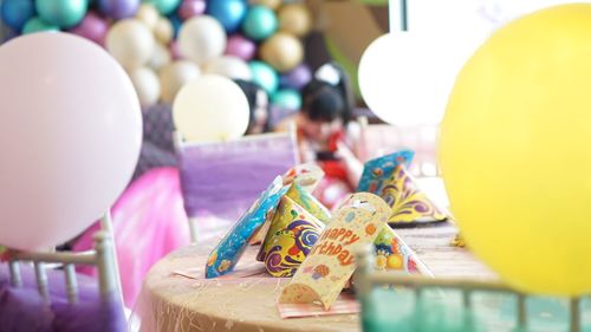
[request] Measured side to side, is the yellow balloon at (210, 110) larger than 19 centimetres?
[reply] Yes.
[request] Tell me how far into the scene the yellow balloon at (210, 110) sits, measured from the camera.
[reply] The z-distance from the camera to the yellow balloon at (210, 110) is 424 centimetres.
